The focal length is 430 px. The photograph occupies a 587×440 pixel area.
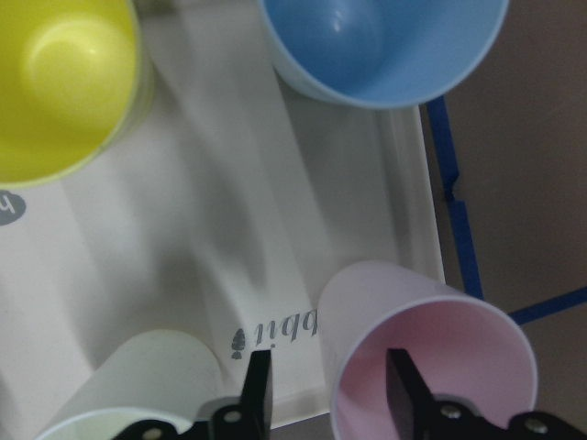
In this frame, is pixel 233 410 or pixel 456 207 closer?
pixel 233 410

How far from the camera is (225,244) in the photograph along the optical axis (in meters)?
0.215

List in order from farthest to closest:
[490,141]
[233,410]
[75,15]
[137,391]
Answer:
[490,141] → [75,15] → [137,391] → [233,410]

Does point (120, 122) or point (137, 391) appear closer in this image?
point (120, 122)

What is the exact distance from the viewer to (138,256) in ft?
0.688

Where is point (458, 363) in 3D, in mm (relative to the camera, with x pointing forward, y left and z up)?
(191, -73, -64)

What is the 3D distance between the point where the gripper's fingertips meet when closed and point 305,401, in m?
0.088

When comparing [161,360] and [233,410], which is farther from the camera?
[161,360]

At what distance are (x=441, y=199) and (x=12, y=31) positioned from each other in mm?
210

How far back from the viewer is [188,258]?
214 millimetres

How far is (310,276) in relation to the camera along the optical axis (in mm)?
224

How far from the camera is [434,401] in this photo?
0.119m

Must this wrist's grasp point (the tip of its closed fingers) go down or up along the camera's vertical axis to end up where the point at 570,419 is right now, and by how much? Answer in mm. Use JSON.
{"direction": "down", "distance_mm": 70}

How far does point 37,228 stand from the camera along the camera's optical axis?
201 mm

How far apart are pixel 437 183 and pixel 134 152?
154 millimetres

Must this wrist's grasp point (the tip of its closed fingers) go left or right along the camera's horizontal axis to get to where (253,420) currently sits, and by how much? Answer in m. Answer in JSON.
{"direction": "left", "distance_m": 0.024}

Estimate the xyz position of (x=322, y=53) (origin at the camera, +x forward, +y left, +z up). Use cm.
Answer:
(20.0, -1.2, 7.9)

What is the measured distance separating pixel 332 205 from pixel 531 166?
0.113m

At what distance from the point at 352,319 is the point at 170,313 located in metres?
0.103

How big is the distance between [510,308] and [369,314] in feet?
0.449

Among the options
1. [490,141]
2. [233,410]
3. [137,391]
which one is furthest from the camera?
[490,141]

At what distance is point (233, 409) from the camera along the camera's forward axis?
11.5 centimetres

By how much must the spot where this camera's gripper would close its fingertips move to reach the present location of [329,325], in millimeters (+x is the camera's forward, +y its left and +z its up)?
(23, -2, 12)

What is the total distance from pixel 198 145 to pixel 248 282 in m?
0.074

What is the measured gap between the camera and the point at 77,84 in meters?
0.189

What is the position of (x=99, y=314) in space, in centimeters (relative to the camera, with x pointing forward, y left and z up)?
(21.3, 9.8, -4.7)

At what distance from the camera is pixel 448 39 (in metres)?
0.144
